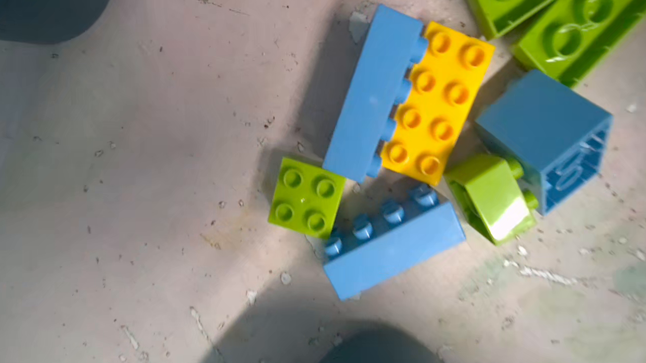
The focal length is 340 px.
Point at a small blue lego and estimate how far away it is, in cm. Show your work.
Pixel: (391, 241)
Edges: (325, 270), (452, 207)
Size in the image = √((452 - 325)² + (270 - 207)²) = 142 px
Physical size ≈ 6.4 cm
Distance from the camera = focal length · physical size / size in the image = 340 · 6.4 / 142 = 15.3 cm
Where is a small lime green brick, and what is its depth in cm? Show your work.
Pixel: (307, 197)
Edges: (296, 230), (316, 166)
Size in the image = √((316 - 296)² + (230 - 166)²) = 67 px
Physical size ≈ 3.1 cm
Distance from the camera = focal length · physical size / size in the image = 340 · 3.1 / 67 = 15.7 cm
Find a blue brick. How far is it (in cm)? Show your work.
Pixel: (543, 125)
Edges: (512, 86), (588, 179)
Size in the image = √((588 - 512)² + (179 - 86)²) = 120 px
Physical size ≈ 5.4 cm
Distance from the camera = focal length · physical size / size in the image = 340 · 5.4 / 120 = 15.3 cm
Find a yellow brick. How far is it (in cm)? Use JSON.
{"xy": [448, 74], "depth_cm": 15.7}
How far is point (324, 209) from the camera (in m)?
0.166
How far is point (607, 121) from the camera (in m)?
0.132
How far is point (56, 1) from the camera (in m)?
0.128
